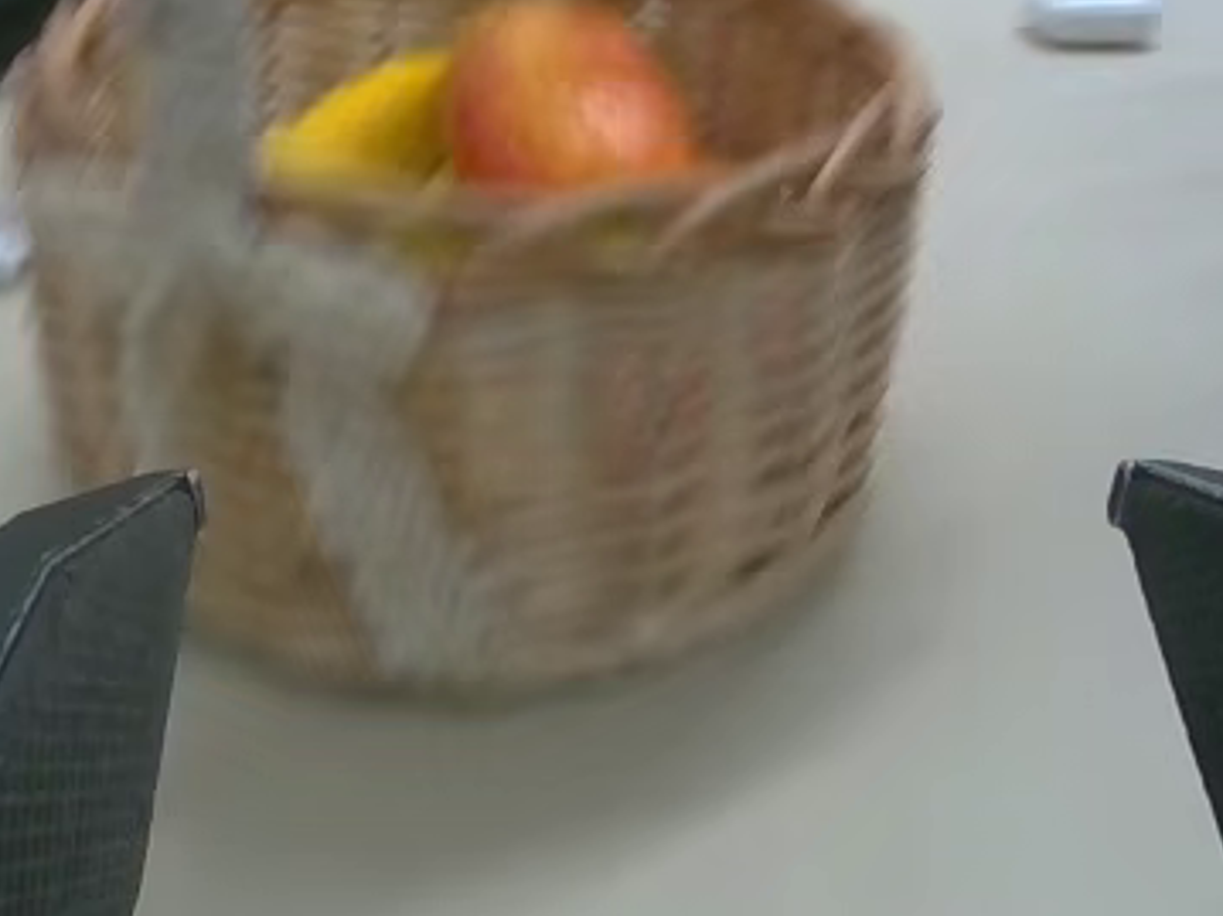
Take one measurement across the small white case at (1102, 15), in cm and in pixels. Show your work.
True span ≈ 5.5 cm
Edges: (1027, 15), (1159, 15)
Span in the image = 1159 - 1027 = 132 px
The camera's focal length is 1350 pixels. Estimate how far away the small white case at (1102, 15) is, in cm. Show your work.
Depth = focal length × true span / span in the image = 1350 × 5.5 / 132 = 56.2 cm
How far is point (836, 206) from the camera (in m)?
0.23
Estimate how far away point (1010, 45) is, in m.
0.61
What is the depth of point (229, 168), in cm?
19.6
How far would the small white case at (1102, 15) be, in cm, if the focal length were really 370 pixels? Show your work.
Depth = focal length × true span / span in the image = 370 × 5.5 / 132 = 15.4 cm
